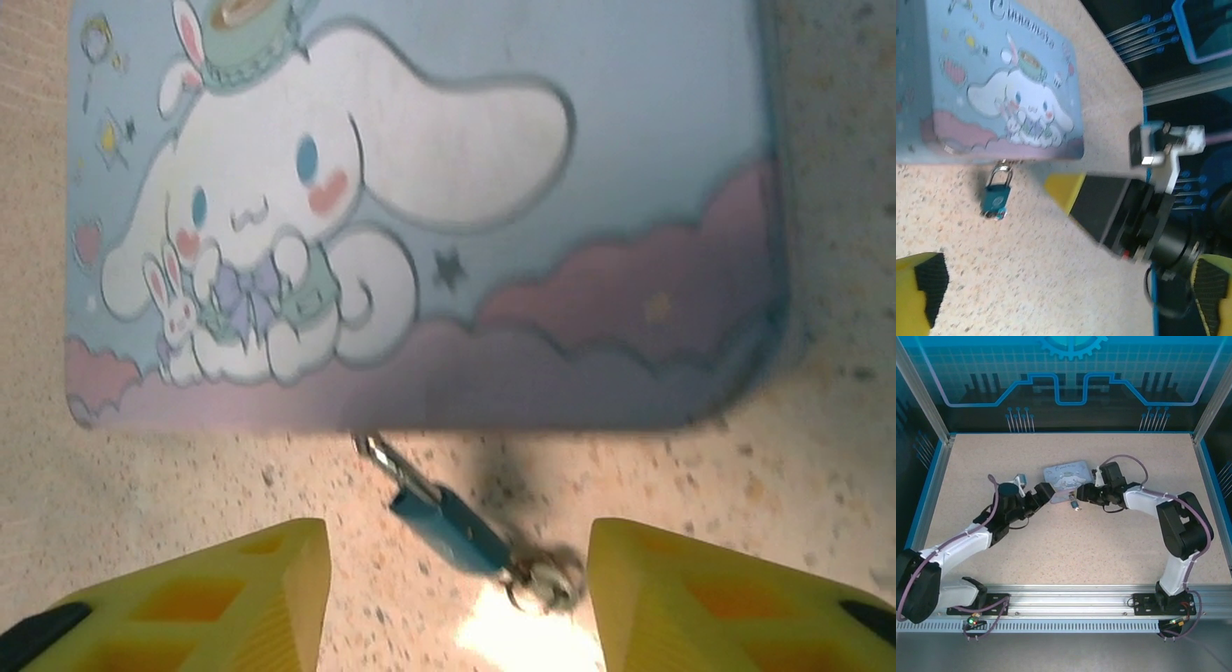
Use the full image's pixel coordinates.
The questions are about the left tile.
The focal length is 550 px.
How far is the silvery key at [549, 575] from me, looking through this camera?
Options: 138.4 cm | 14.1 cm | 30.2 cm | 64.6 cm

14.1 cm

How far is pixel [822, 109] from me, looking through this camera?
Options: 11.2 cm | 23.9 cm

11.2 cm

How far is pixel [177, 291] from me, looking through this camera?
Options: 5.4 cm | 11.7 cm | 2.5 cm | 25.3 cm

11.7 cm

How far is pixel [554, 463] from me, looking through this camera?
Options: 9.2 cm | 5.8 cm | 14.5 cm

14.5 cm

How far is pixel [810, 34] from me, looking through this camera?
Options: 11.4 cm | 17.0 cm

11.4 cm

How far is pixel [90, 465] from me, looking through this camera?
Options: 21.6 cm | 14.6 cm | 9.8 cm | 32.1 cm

32.1 cm

